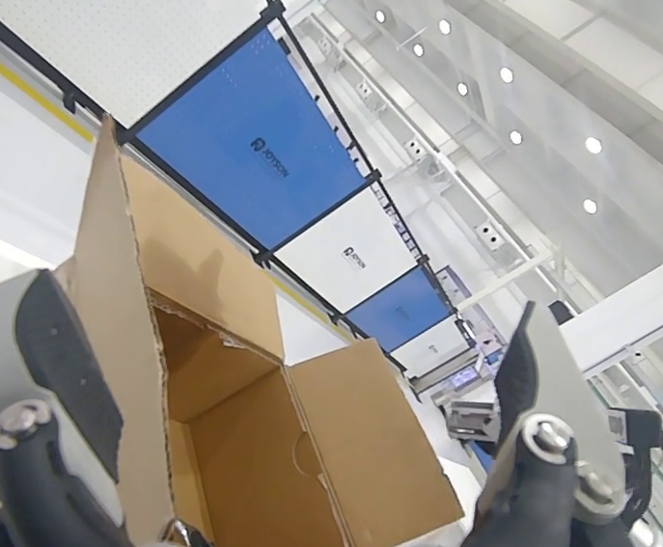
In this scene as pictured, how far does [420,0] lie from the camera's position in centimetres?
689.8

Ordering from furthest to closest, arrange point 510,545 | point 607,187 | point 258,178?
1. point 607,187
2. point 258,178
3. point 510,545

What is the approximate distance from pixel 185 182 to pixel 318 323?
1.860 m

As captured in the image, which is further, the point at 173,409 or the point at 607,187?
the point at 607,187

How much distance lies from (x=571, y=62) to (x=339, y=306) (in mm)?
3907

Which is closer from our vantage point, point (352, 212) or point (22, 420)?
point (22, 420)

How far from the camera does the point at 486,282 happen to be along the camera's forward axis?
21.576ft

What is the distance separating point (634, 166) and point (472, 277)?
227.8cm

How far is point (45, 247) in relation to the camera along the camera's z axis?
154.6cm

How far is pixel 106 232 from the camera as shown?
22.2cm

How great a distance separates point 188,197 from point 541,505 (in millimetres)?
3065

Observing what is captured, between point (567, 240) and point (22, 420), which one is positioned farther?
point (567, 240)

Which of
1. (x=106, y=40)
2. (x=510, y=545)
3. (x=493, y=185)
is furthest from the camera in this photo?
(x=493, y=185)

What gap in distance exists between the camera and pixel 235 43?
2.322 m

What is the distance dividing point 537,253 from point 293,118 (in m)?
4.957

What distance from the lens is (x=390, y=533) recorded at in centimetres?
45.5

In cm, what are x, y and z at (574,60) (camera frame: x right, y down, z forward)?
(271.4, -239.0, 531.5)

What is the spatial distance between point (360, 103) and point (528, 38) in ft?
7.671

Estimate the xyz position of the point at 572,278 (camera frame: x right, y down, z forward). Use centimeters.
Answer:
(324.8, 6.9, 644.6)

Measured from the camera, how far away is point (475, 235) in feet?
22.021

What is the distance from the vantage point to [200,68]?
234.2 centimetres

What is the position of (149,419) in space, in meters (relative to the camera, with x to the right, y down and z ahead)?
(-0.062, 0.050, 0.152)

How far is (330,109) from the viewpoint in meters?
2.887
